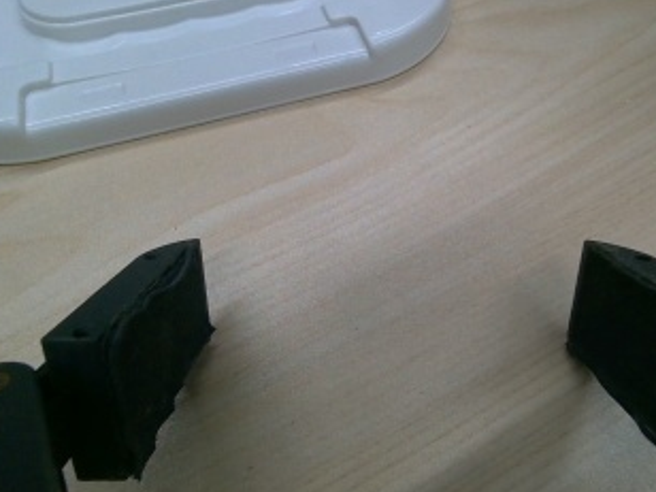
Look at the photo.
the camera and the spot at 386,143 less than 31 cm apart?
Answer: yes
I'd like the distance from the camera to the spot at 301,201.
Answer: Roughly 12.1 cm.
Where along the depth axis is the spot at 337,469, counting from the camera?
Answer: Roughly 9.1 cm from the viewpoint.
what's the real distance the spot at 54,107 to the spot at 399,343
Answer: Best guess: 10.8 cm.
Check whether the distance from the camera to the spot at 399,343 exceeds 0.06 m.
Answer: yes
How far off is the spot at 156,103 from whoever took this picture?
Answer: Estimated at 12.6 cm.
